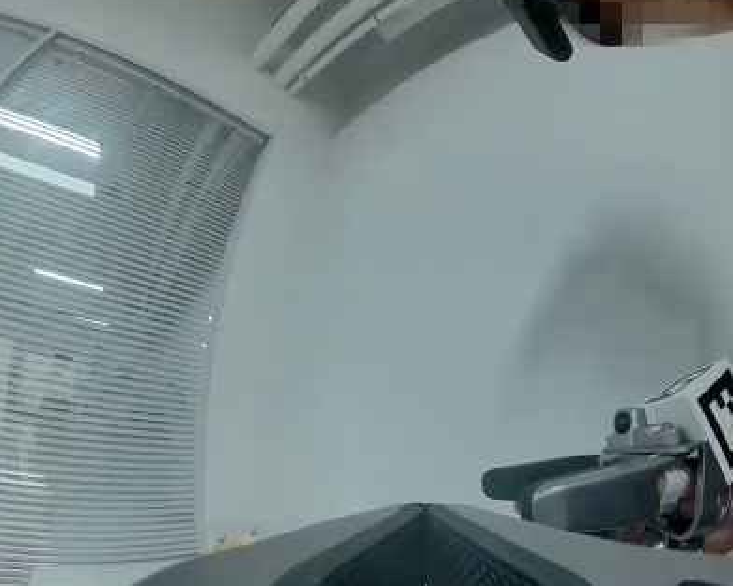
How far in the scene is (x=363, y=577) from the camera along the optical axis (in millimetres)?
53

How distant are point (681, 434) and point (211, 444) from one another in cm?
111.0

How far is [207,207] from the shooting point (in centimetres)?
111.8

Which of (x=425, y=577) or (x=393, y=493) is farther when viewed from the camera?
(x=393, y=493)

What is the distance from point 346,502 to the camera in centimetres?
67.4

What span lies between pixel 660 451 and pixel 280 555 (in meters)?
0.21

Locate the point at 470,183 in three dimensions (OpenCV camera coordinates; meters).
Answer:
(0.290, -0.335, 0.801)

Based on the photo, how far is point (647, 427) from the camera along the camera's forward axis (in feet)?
0.39

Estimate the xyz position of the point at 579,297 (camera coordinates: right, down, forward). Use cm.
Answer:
(42.5, -1.1, 47.8)

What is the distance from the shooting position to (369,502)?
2.047 ft

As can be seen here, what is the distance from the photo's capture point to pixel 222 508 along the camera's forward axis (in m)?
0.76

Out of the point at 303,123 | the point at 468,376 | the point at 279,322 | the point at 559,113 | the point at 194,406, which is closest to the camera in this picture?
the point at 468,376

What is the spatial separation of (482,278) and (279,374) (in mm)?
829

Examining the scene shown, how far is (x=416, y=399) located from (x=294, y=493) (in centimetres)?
61.2

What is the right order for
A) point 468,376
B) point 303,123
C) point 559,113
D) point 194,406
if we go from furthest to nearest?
point 303,123 > point 194,406 > point 559,113 > point 468,376

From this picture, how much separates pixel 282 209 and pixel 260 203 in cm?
10.9

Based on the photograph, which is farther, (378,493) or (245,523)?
(245,523)

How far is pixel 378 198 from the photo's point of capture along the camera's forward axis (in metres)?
1.08

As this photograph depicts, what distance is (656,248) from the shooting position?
1.314ft

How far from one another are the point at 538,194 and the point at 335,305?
0.71 metres

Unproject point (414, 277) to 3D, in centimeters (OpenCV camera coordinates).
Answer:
(13.2, -4.7, 80.1)

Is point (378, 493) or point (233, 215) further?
point (233, 215)

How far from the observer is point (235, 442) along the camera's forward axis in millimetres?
884
